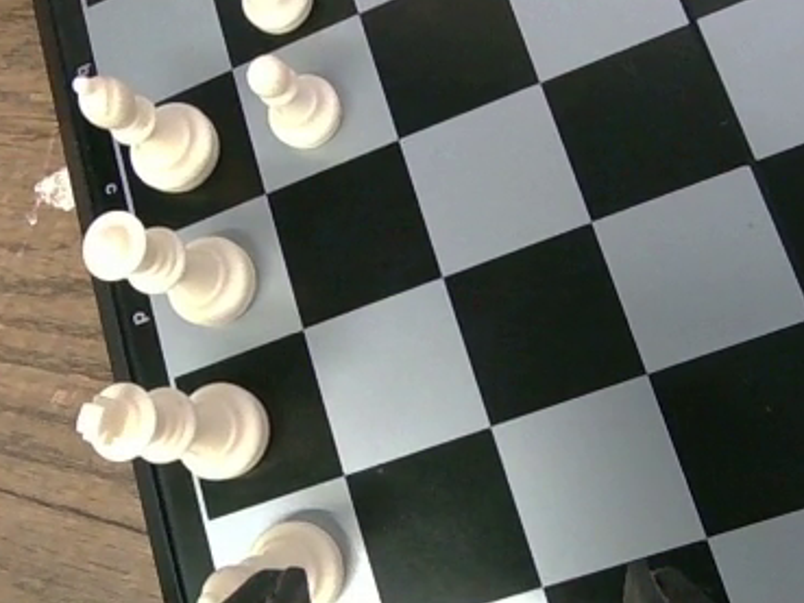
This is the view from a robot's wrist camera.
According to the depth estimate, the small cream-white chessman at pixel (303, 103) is 0.17 meters from the camera.
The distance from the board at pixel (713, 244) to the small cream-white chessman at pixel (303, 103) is 0.09 meters.
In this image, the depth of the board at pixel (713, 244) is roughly 0.16 meters.
